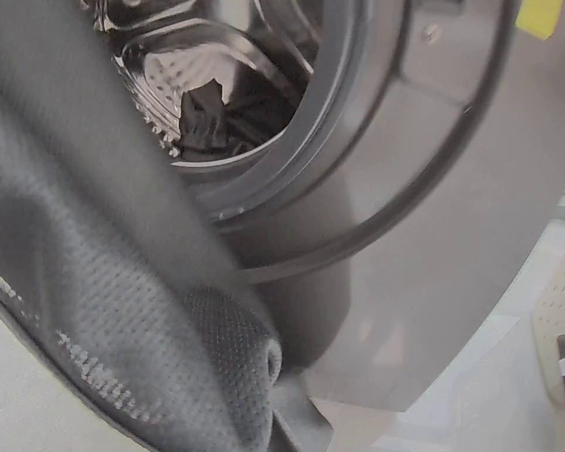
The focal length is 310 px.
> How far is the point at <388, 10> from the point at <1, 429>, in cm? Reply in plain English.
The direct distance between the point at <388, 10> and the point at <1, 429> works out to 70.7 centimeters.
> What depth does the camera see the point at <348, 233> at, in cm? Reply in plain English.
Along the camera's viewing axis, the point at <348, 233> is 21.3 centimeters out.
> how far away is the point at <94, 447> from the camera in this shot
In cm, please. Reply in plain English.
Measured from the camera, the point at <94, 447> is 32.9 centimeters away.
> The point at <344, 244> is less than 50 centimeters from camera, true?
Yes.
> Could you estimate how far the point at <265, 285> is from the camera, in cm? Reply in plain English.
The z-distance from the camera to the point at <265, 285> is 26.4 centimeters.
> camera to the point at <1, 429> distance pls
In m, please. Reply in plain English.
Along the camera's viewing axis, the point at <1, 429> is 0.312 meters out.
